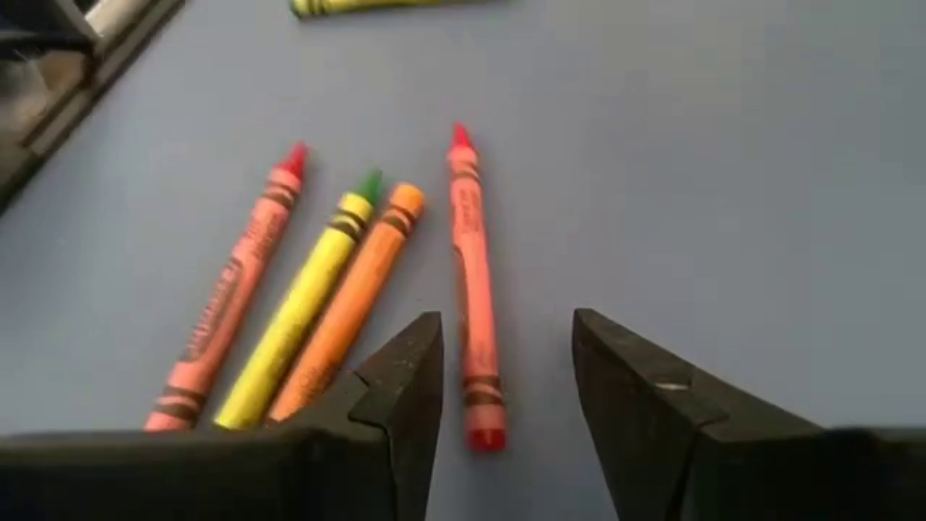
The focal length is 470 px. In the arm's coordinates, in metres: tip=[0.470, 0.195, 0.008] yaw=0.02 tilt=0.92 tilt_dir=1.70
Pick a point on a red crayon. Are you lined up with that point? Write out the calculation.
Red crayon: at (470, 290)
Where the gripper would land if it went straight down: (510, 346)
Gap right in the image: about -0.008 m
Gap up in the image: about 0.011 m
Image right, in the arm's axes = (cos(yaw), sin(yaw)) = (cos(0.02), sin(0.02)) = (1.000, 0.020)
Image up, in the arm's axes = (-sin(yaw), cos(yaw)) = (-0.020, 1.000)
Move = gap right * image right + gap up * image up = -0.008 * (1.000, 0.020) + 0.011 * (-0.020, 1.000) = (-0.008, 0.011) m
Goal = tip + move = (0.470, 0.195) + (-0.008, 0.011) = (0.462, 0.206) m
Length of the move = sqrt((-0.008)^2 + 0.011^2) = 0.014 m
Lined up (within 0.02 m)? 0.014 < 0.02, so yes
